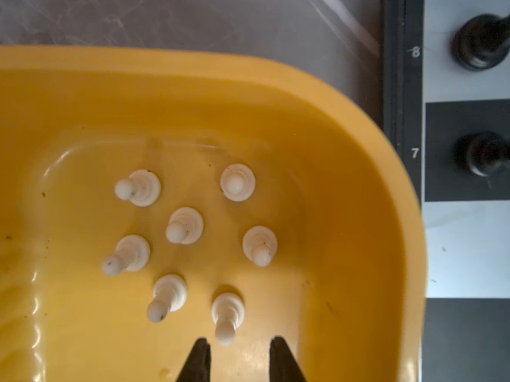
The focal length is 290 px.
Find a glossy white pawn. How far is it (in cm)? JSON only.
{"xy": [171, 286], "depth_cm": 13.3}
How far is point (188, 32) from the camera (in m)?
0.14
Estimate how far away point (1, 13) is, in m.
0.14
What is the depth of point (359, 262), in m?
0.09
